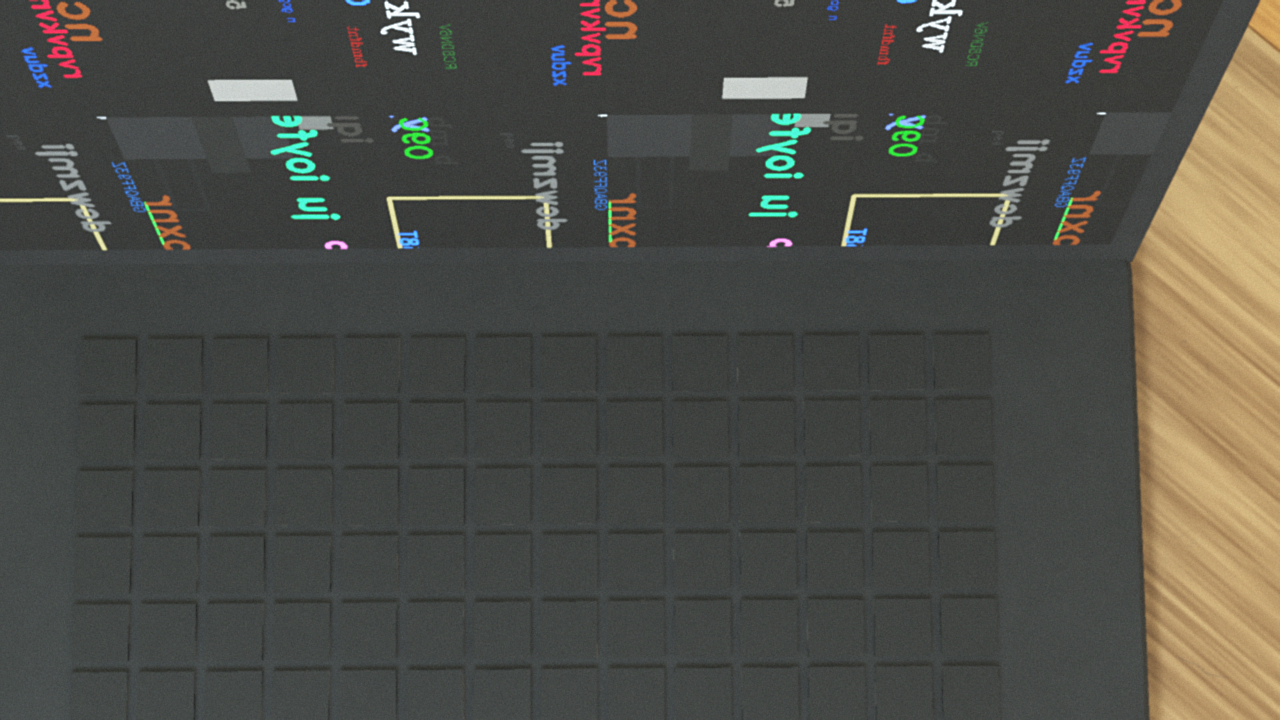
I want to know how far the surface at (x=48, y=217) is from the surface at (x=0, y=55). Use mm. Reply in plain English.
roughly 75mm

I need to know if the laptop at (x=581, y=355) is closer than 1000mm to the camera. (yes/no)
Yes.

Depth estimate for the surface at (x=134, y=678), please. Use mm. Reply in plain English.
It's about 511mm away.

Which is farther out, the surface at (x=863, y=29) or the surface at (x=48, y=217)? Reply in plain English.
The surface at (x=48, y=217) is the farther one.

Is the surface at (x=0, y=55) nearer than 200mm to the camera or not? (yes/no)
No.

Give me the depth of the surface at (x=475, y=501). Use mm. Reply in plain English.
About 517mm from the camera.

How far off is the surface at (x=1013, y=145) from the laptop at (x=581, y=355)? Use mm. Reply in plain English.
The distance is about 136mm.

